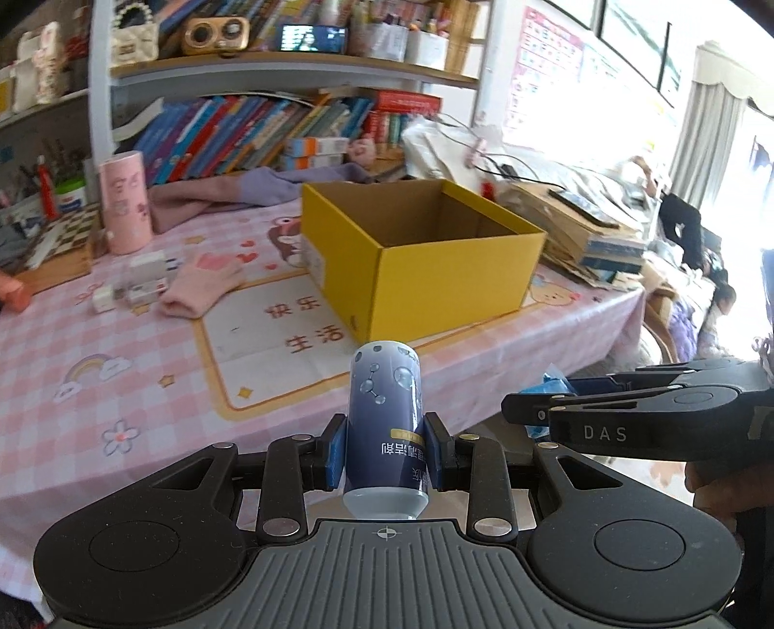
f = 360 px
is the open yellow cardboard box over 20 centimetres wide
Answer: Yes.
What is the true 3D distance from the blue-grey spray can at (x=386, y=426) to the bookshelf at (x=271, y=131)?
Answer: 82.5 centimetres.
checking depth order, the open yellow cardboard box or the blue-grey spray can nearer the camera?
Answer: The blue-grey spray can.
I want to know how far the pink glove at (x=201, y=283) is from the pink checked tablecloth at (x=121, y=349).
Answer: 13.1 centimetres.
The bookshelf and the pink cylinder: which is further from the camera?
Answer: The bookshelf.
